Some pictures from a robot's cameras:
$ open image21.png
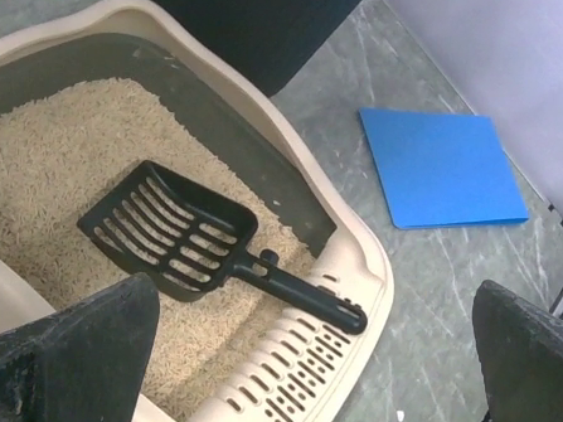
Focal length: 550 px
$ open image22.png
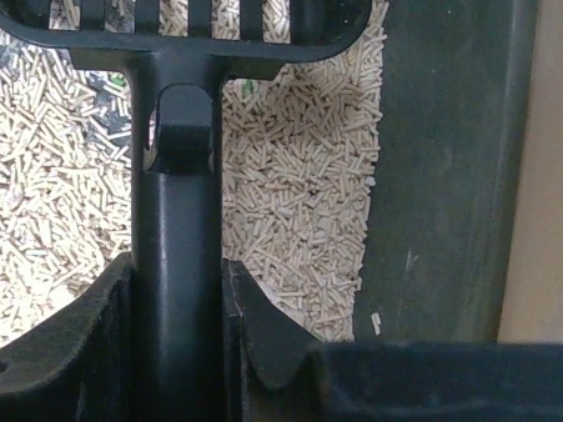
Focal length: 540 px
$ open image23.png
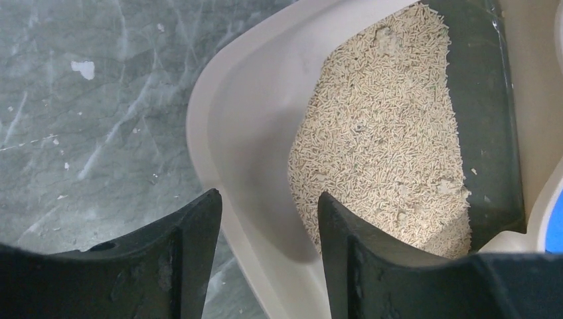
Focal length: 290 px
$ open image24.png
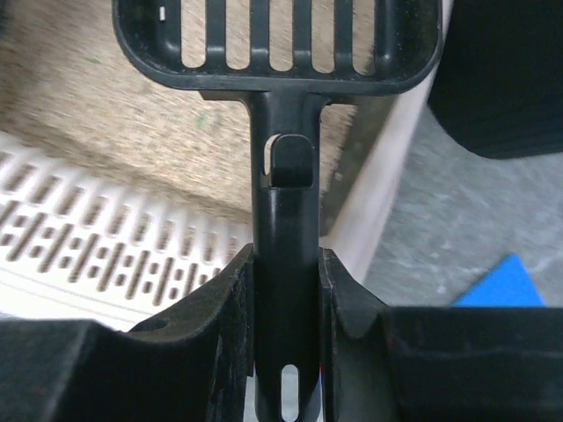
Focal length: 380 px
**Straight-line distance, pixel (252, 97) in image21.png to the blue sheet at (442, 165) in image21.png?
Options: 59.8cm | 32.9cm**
32.9cm

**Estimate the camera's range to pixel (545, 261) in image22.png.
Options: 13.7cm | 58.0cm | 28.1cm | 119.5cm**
13.7cm

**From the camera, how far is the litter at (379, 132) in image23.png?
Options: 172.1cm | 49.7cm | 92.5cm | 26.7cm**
26.7cm

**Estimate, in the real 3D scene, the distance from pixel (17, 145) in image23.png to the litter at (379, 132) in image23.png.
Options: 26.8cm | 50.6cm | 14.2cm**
26.8cm

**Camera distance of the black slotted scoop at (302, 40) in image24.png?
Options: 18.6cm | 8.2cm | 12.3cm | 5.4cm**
12.3cm

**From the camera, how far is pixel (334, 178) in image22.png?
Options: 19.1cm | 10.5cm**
19.1cm

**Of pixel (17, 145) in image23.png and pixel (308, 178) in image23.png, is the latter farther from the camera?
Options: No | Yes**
Yes

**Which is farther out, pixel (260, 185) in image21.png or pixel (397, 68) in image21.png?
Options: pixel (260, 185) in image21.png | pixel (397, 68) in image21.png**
pixel (397, 68) in image21.png

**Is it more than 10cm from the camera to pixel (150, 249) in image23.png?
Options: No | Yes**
No

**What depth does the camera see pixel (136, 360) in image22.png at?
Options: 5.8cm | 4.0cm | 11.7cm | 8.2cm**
11.7cm

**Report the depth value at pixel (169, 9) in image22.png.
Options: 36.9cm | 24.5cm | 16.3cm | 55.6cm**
16.3cm

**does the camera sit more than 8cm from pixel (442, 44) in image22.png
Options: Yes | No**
Yes

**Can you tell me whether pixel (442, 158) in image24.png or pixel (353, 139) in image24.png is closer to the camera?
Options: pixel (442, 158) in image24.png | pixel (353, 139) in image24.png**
pixel (353, 139) in image24.png

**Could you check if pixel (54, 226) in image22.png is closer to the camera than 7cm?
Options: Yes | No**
No

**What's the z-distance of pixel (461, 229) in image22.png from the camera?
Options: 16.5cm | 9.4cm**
16.5cm

